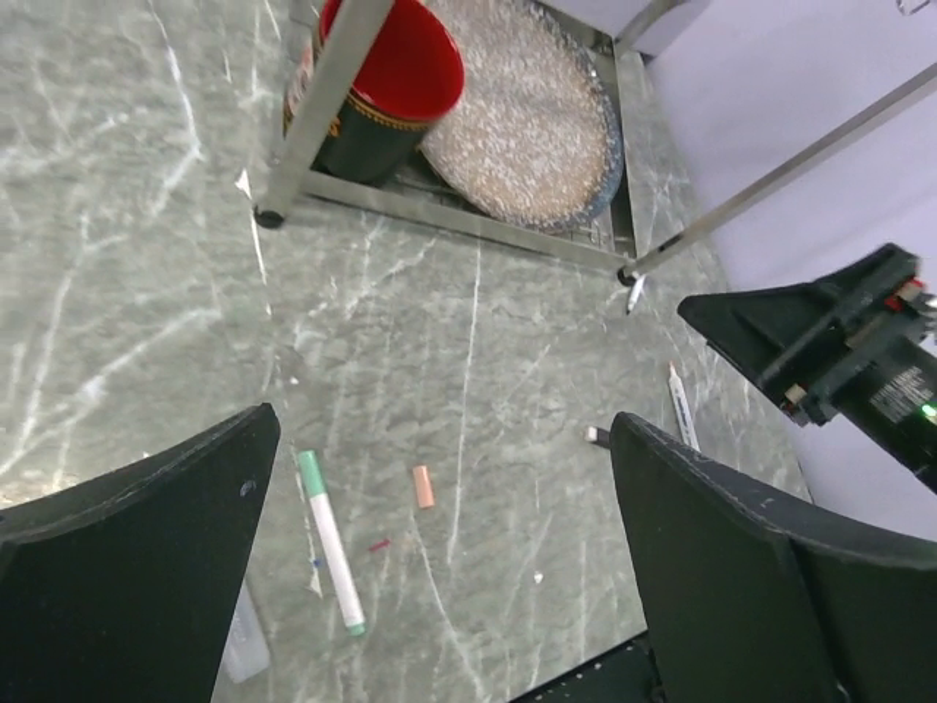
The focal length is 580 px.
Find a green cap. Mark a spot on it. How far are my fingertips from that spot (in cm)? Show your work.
Where the fingertips would meet: at (443, 423), depth ≈ 14.9 cm
Green cap: at (311, 472), depth ≈ 38.6 cm
Ahead = object depth − fingertip depth = 38.6 − 14.9 = 23.7 cm
Right of the fingertips ≈ -9.9 cm
Down from the fingertips ≈ 6.1 cm
Total distance = √(ahead² + right² + down²) = √(23.7² + (-9.9)² + 6.1²) = 26.4 cm
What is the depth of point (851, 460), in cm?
69.6
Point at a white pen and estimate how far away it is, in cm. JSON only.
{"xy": [681, 406], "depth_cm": 61.0}
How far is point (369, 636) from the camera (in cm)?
37.6
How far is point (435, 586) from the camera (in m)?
0.410
